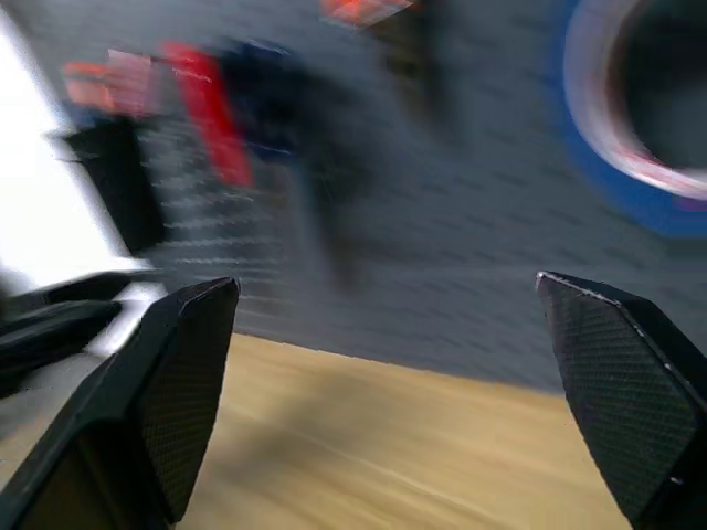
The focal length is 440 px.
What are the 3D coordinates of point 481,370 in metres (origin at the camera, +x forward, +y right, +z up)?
(0.336, 0.103, -0.082)

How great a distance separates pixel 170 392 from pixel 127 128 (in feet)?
1.210

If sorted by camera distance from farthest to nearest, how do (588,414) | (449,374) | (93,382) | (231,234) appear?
(231,234), (449,374), (588,414), (93,382)

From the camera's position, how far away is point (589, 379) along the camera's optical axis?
0.082 m

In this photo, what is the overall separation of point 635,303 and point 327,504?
0.901 feet

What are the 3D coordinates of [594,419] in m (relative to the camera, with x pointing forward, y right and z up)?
(0.081, 0.046, -0.029)

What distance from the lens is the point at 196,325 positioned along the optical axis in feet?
0.250

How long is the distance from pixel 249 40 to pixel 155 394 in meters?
0.292

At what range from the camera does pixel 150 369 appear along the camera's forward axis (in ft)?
0.204

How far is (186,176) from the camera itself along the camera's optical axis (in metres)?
0.435

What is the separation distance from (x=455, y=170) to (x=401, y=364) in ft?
0.642

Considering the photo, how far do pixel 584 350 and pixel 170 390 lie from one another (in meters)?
0.075

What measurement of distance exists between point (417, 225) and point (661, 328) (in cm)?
23.5

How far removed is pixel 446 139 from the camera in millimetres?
253

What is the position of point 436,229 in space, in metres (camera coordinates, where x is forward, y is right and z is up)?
(0.294, 0.059, 0.024)

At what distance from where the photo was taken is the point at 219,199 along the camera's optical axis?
1.381ft

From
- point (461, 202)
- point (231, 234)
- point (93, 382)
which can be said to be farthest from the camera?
point (231, 234)

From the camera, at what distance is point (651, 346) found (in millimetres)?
66

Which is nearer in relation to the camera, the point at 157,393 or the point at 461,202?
the point at 157,393

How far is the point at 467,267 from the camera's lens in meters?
0.298

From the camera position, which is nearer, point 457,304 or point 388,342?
point 457,304

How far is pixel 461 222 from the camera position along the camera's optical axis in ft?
0.920

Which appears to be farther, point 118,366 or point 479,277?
point 479,277
